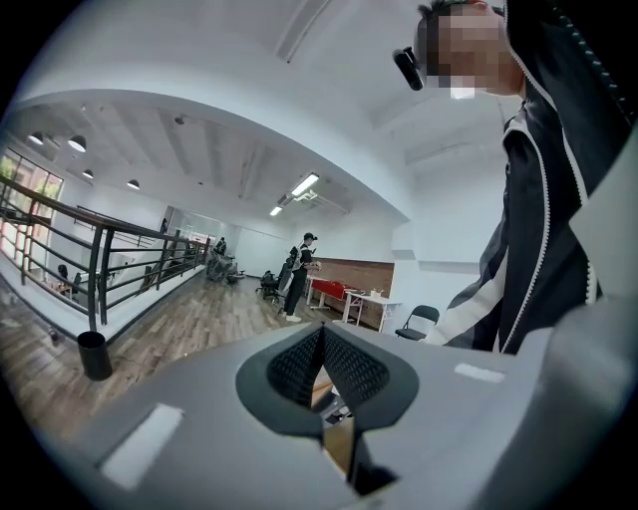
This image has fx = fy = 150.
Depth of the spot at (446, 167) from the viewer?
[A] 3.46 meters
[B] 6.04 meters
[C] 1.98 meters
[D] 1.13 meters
[C] 1.98 meters
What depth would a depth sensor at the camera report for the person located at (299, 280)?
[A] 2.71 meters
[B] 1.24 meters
[A] 2.71 meters
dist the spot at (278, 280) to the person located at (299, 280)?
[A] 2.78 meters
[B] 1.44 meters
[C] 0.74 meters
[B] 1.44 meters
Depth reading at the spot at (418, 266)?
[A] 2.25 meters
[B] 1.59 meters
[A] 2.25 meters
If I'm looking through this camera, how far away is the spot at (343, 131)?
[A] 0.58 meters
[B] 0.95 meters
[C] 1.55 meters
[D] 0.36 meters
[C] 1.55 meters
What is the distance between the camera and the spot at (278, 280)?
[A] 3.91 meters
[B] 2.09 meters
[A] 3.91 meters
